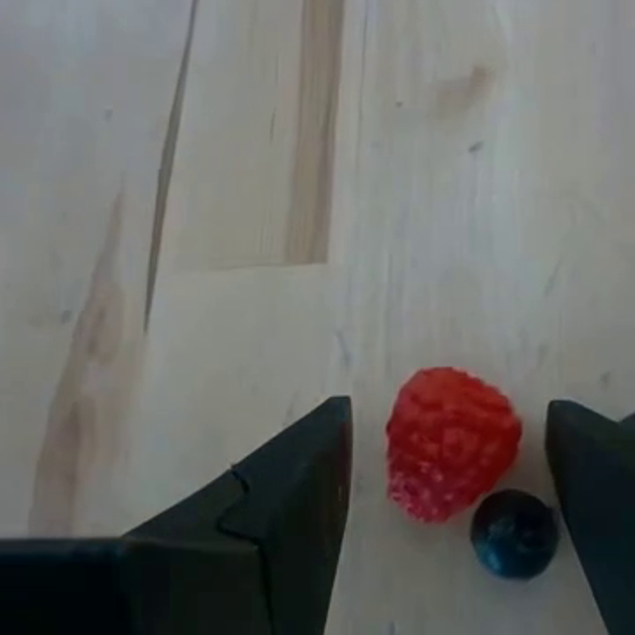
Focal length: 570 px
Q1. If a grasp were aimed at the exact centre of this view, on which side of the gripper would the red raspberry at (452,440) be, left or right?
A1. right

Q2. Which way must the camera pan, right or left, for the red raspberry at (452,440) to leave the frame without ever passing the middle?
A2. left

